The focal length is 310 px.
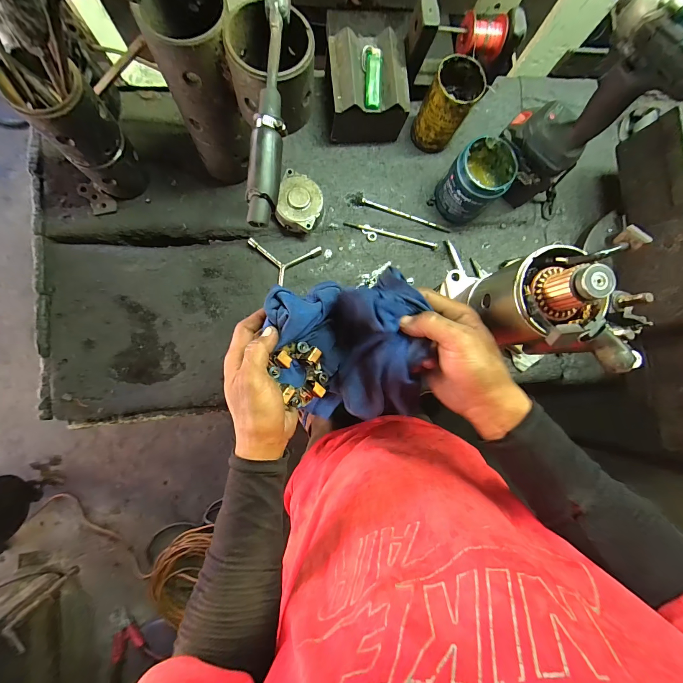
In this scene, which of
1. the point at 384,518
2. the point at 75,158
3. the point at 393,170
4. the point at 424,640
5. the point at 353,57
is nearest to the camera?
the point at 424,640

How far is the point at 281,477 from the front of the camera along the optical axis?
320 mm

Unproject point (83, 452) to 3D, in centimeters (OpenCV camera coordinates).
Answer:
(-105.0, 45.3, 127.6)

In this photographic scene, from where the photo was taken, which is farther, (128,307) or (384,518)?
(128,307)

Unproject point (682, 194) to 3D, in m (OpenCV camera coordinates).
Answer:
(0.500, -0.215, 0.459)

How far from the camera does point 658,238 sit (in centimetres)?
47.5

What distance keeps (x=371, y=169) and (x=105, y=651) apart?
192.6cm

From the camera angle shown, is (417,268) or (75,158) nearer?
(75,158)

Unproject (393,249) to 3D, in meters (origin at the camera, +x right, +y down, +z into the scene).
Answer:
(0.091, -0.161, 0.551)

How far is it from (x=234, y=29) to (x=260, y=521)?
1.598 ft

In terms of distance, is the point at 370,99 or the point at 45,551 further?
the point at 45,551

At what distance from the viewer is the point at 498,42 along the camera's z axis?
47.0cm

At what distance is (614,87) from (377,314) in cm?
41.8

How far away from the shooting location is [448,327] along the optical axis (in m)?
0.27

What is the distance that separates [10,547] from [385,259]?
1694 millimetres

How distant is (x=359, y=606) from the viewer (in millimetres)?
226

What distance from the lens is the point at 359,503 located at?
341 millimetres

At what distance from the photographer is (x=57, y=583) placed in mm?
1156

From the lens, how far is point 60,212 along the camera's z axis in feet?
1.61

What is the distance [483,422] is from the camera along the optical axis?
0.958 ft

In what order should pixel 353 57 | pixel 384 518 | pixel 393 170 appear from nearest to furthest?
pixel 384 518, pixel 353 57, pixel 393 170

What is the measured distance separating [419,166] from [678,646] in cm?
63.5

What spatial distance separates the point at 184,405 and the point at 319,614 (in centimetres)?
36.8
